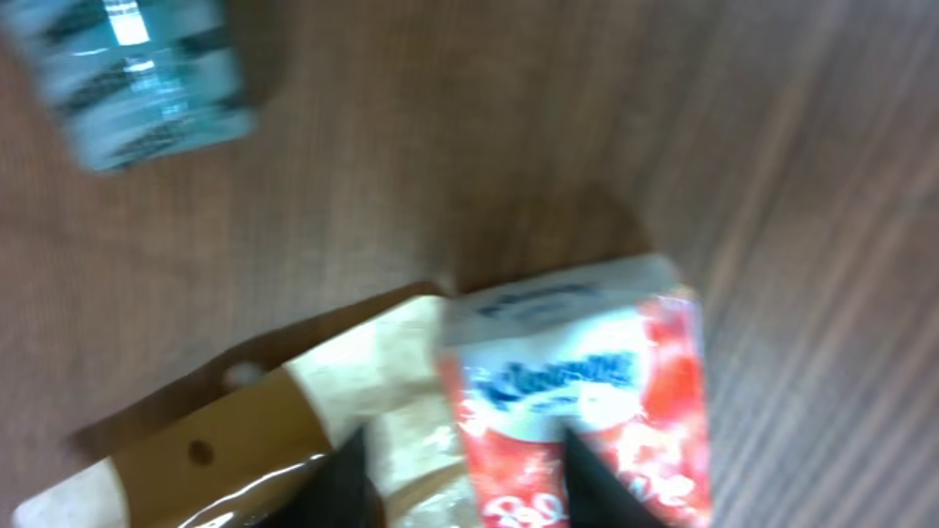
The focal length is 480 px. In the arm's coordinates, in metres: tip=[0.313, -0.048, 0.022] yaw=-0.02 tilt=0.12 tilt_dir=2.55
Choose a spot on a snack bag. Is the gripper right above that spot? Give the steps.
Snack bag: at (572, 342)
Spot straight below the gripper: (465, 431)
Error right in the image: about 0.021 m
Error up in the image: about 0.020 m
Image right, in the arm's axes = (cos(yaw), sin(yaw)) = (cos(-0.02), sin(-0.02)) = (1.000, -0.020)
Image up, in the arm's axes = (-sin(yaw), cos(yaw)) = (0.020, 1.000)
Move = error right * image right + error up * image up = 0.021 * (1.000, -0.020) + 0.020 * (0.020, 1.000) = (0.021, 0.020) m
Goal = tip + move = (0.313, -0.048) + (0.021, 0.020) = (0.334, -0.028) m
Length of the move = sqrt(0.021^2 + 0.020^2) = 0.029 m
Lined up (within 0.02 m)? 0.029 >= 0.02, so no
